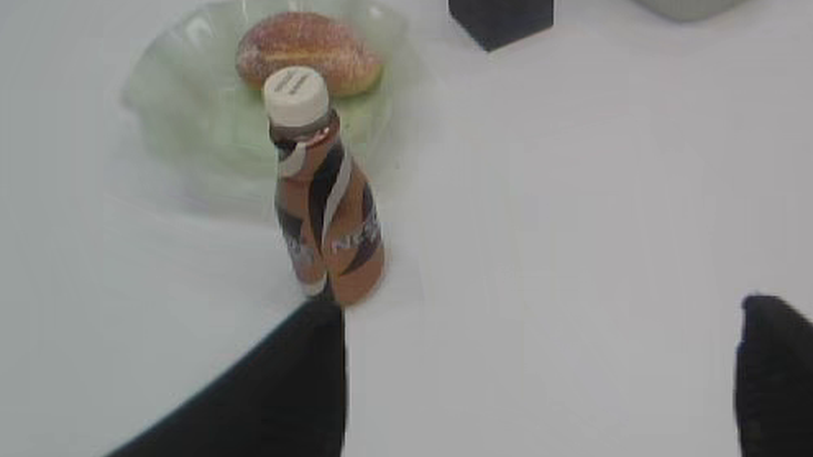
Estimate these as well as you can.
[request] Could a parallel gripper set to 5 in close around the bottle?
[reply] Yes.
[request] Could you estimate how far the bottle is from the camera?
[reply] 18.1 in.
